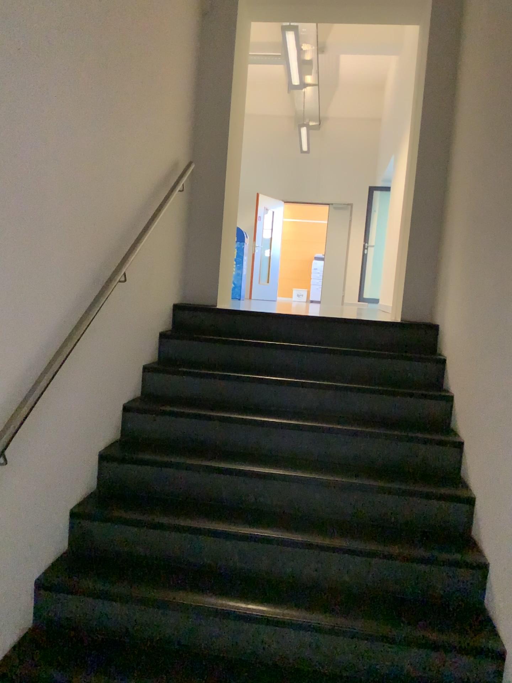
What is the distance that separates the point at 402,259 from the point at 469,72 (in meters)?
1.18

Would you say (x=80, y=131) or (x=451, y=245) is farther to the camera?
(x=451, y=245)

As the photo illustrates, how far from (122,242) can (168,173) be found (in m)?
0.74

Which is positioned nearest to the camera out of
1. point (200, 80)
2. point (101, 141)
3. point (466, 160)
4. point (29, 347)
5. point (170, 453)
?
point (29, 347)

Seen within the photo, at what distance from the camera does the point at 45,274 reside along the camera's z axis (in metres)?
1.92

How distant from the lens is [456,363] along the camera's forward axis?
2.88 meters

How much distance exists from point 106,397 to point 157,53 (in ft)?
5.76

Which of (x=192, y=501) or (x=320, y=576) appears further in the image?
(x=192, y=501)

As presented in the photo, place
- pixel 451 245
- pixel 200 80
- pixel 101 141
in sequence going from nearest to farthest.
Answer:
pixel 101 141
pixel 451 245
pixel 200 80

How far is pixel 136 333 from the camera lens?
2.98m

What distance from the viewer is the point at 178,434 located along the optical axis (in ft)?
9.19

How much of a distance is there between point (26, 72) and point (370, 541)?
2.07 metres

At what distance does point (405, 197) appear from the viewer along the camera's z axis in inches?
146

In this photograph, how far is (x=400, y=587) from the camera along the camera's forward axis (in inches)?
85.2

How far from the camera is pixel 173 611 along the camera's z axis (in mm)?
2020

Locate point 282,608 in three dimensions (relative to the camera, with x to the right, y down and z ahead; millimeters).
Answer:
(99, 980, 2025)

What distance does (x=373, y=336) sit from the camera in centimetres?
338

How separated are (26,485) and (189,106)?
260cm

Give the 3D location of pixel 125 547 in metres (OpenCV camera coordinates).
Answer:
(-0.52, 0.86, 2.28)

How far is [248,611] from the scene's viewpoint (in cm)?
199

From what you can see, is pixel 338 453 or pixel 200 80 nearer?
pixel 338 453

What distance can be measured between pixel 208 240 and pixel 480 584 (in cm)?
268

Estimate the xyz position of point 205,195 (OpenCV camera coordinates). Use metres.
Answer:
(-0.34, -0.95, 3.87)
